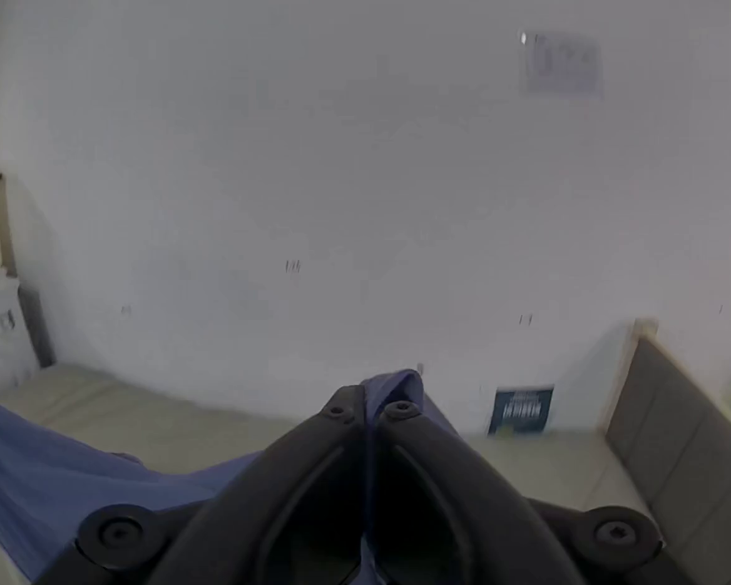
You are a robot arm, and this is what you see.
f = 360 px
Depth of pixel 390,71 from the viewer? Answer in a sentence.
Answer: It's about 0.71 meters away.
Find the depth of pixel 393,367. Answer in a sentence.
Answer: It's about 0.96 meters away.
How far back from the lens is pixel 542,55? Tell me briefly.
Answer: Around 0.64 meters.
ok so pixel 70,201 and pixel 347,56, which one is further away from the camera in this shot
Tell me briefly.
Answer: Probably pixel 70,201.
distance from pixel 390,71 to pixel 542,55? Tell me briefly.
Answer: Roughly 0.38 meters.
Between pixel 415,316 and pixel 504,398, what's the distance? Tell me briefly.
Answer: ~0.37 meters
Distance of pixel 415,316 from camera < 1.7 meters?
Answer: Yes.
